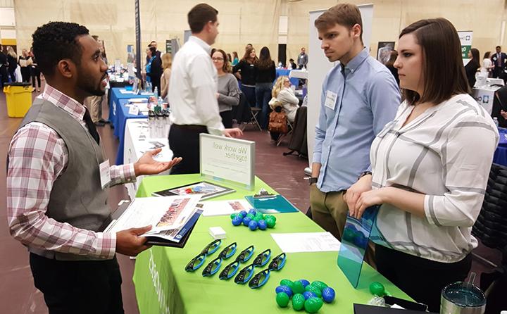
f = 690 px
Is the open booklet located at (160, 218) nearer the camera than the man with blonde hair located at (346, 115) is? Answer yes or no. Yes.
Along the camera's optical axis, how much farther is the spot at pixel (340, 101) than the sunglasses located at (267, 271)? 0.54 m.
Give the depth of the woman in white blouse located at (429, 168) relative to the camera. 1.93 m.
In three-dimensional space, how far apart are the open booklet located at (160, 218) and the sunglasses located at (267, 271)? 0.36 m.
